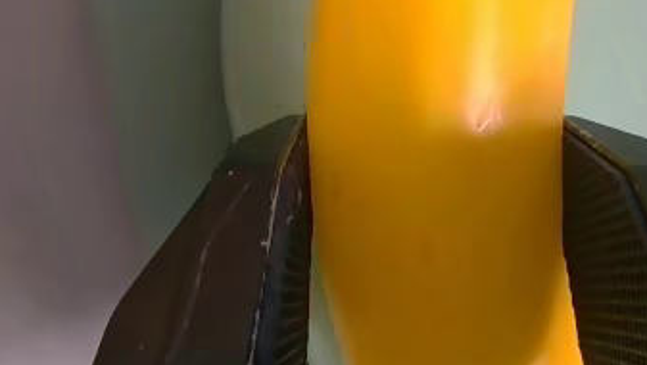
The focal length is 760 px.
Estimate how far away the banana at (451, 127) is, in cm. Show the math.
True size ~ 3.2 cm
Opposite edges: (310, 133), (561, 123)
Size in pixels = sqrt((561 - 310)**2 + (133 - 123)**2) = 251 px
Depth = focal length * true size / size in pixels = 760 * 3.2 / 251 = 9.7 cm
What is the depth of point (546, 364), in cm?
9.3
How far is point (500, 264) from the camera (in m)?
0.089
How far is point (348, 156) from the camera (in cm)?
9.1
